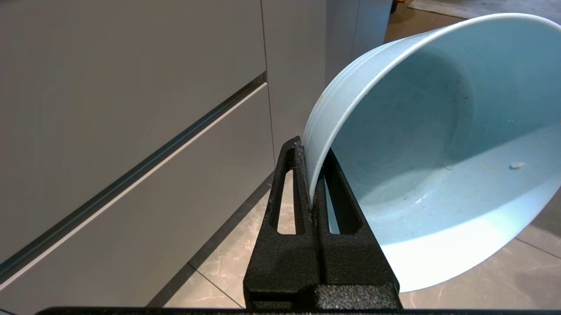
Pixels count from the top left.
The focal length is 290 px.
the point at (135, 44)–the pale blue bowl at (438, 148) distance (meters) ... 0.38
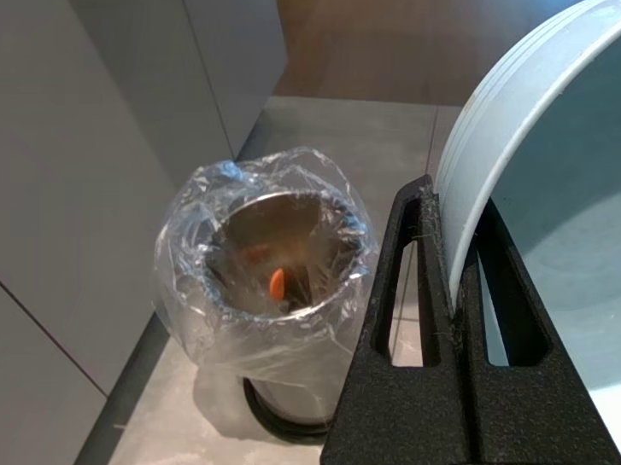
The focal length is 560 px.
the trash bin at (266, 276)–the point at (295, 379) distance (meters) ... 0.16
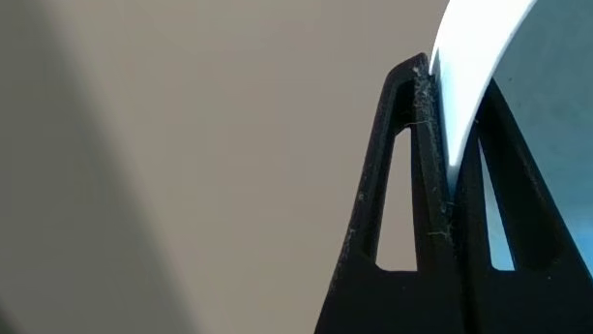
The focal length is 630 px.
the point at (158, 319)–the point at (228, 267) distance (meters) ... 0.04
